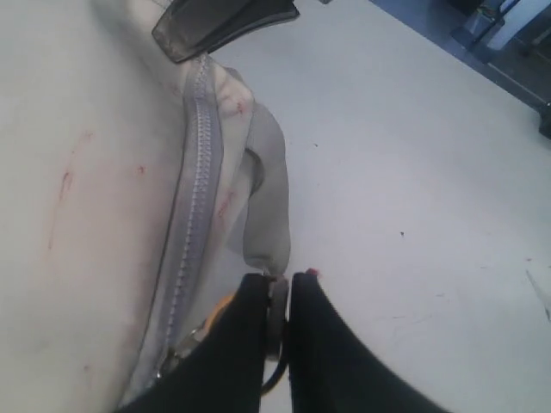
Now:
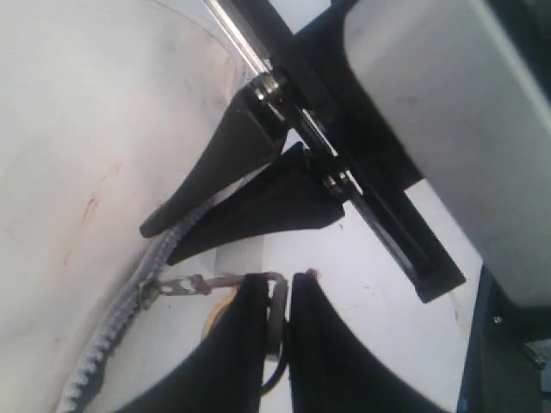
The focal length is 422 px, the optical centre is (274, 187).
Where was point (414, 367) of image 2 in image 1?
[506, 375]
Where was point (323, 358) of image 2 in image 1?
on the gripper
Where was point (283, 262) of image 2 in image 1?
[345, 278]
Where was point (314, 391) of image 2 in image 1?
on the gripper
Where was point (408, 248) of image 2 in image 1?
moved
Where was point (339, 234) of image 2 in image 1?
[402, 241]
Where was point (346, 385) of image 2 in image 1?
on the gripper
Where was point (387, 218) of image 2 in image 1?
moved
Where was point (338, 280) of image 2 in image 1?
[408, 290]
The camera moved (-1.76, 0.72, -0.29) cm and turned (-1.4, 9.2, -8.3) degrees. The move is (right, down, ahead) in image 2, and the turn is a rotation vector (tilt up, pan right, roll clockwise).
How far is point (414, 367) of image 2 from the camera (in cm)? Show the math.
Match in image 1: (506, 375)
Lens distortion: small
Corrected for the turn = (506, 375) rotated by (1.4, -9.2, 8.3) degrees = (397, 375)
Disparity in x = 397 - 414 = -17 px
Pixels from centre = 397 - 274 = 123 px
Depth = (focal length × move right - pixels from centre × move ahead) / disparity = (422 × (-1.76) - 123 × (-0.29)) / (-17) = (-742.72 - (-35.67)) / (-17) = -707.05 / (-17) = 41.6 cm
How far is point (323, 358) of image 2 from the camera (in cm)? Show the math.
Match in image 1: it moves with the camera, so can't triangulate
Estimated depth ≈ 7.5 cm
